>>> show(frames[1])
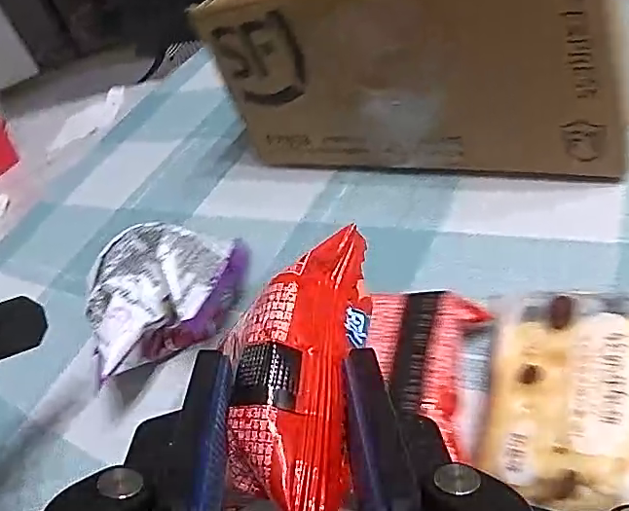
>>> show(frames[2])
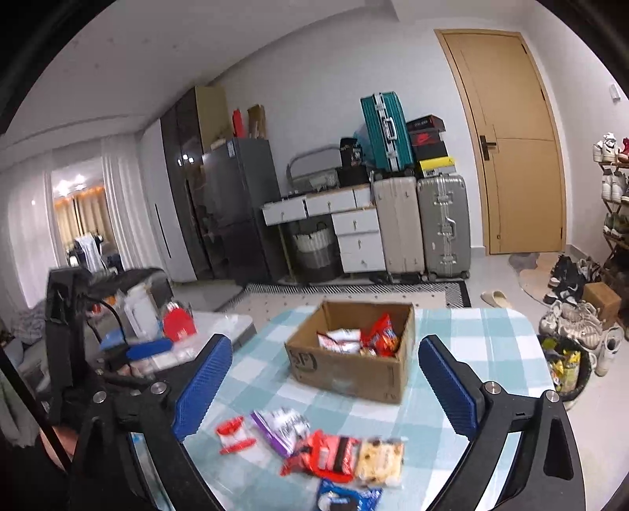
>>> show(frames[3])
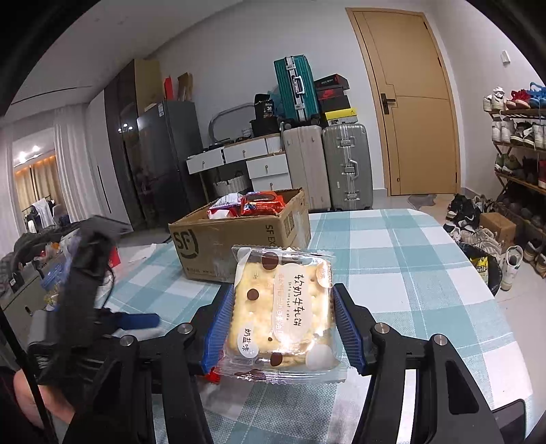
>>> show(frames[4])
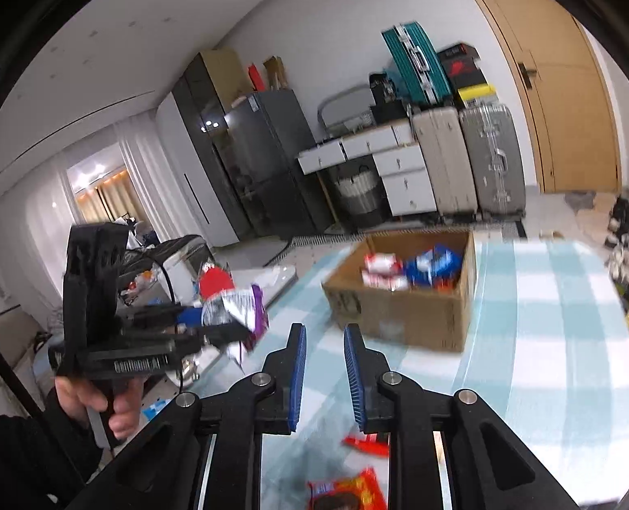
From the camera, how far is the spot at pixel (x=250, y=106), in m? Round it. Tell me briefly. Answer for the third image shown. Looks like 2.03 m.
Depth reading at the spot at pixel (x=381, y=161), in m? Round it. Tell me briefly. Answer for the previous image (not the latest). Estimated at 2.06 m.
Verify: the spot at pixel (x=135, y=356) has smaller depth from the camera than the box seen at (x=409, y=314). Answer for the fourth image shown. yes
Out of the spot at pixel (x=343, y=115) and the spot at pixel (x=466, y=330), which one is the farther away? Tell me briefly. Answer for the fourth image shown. It's the spot at pixel (x=343, y=115).
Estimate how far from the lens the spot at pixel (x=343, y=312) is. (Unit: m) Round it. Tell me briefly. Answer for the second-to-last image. 0.10 m, roughly.
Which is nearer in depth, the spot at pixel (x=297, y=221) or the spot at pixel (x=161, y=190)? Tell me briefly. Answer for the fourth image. That would be the spot at pixel (x=297, y=221).
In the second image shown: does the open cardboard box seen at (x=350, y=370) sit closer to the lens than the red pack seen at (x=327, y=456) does no
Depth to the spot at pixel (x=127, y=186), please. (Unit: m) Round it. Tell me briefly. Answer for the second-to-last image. Somewhere near 2.48 m.
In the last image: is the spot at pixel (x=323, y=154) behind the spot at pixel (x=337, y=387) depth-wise yes
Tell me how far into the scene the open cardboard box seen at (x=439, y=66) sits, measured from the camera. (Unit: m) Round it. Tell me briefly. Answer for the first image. 0.25 m or so.
